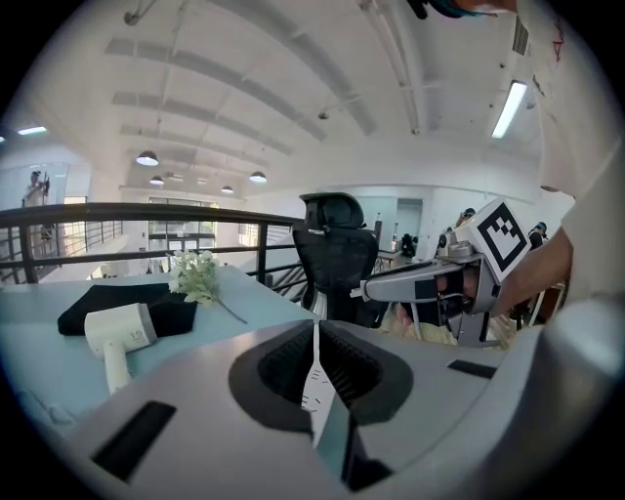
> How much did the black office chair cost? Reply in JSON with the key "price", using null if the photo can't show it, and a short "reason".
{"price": null, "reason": "The photo doesn't show what the chair cost."}
> Is point <336, 288> farther from the camera than point <351, 256>? (yes/no)
Yes
> Which one is closer to the lens, point <356, 160> or point <312, 174>, in this image?
Between point <356, 160> and point <312, 174>, the lens is nearest to point <356, 160>.
> Depth reading at point <408, 148>? I need it in meters.
Point <408, 148> sits 2.72 metres from the camera.
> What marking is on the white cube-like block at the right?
A black-and-white square marker
> What depth would a depth sensor at the camera report for the spot at pixel <312, 376>? I need it in meters.
As far as I can tell, the spot at pixel <312, 376> is 0.17 metres from the camera.
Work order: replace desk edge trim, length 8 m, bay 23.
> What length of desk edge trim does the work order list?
8 m
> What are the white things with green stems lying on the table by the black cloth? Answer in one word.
Flowers
